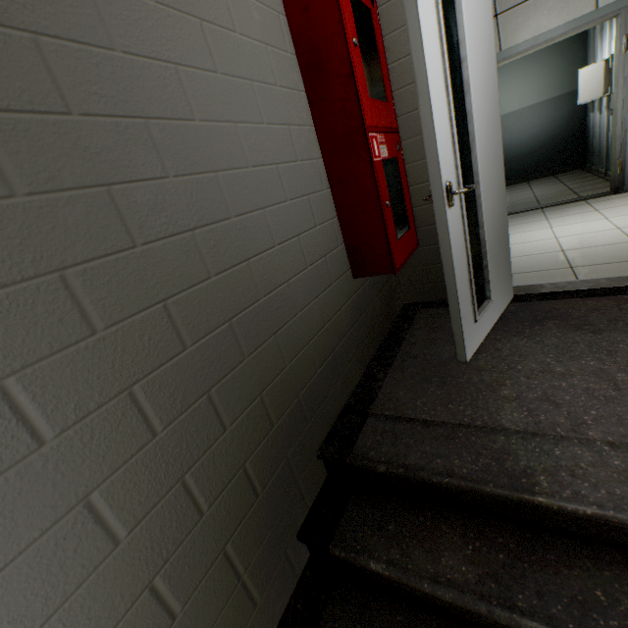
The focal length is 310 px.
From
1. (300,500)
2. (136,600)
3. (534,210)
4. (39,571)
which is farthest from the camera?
(534,210)

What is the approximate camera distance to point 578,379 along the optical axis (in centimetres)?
152

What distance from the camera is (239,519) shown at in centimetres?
114

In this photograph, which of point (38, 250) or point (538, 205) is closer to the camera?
point (38, 250)

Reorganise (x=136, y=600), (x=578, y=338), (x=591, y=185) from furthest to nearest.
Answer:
(x=591, y=185) > (x=578, y=338) > (x=136, y=600)

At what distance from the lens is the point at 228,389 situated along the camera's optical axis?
113 cm

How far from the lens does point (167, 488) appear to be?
0.91m

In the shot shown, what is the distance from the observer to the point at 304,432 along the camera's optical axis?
150 centimetres

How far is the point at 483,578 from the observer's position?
1.07m

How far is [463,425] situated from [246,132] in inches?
63.3

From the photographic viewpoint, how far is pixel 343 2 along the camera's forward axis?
149 centimetres

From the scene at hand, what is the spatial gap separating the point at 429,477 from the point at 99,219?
145 centimetres

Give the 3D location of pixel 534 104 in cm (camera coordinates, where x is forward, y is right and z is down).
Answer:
(702, 493, -469)

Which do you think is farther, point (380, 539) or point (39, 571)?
point (380, 539)

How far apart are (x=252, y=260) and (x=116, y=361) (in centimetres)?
63

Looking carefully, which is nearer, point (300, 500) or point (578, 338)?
point (300, 500)

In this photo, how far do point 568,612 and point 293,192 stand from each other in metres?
1.83

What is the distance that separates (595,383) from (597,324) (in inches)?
23.5

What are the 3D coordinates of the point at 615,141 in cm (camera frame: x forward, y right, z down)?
(412, 396, -226)

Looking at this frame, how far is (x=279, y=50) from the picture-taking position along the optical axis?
1515mm

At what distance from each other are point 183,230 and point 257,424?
77 cm

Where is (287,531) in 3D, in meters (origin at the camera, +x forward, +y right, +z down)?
(1.36, -0.11, 0.94)

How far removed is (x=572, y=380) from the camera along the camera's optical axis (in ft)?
5.02
